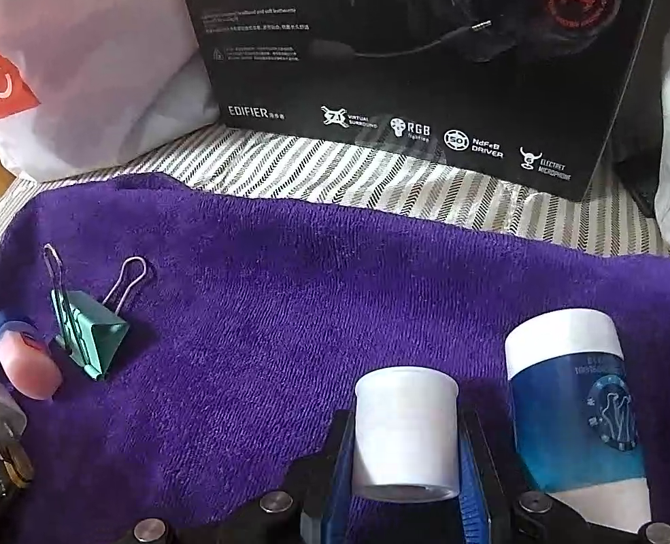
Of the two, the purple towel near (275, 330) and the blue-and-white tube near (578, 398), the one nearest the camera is the blue-and-white tube.
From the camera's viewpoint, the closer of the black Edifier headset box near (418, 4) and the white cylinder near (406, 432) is the white cylinder.
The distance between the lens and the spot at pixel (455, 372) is 13 centimeters.
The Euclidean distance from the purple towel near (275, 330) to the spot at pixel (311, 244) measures 3 centimeters.
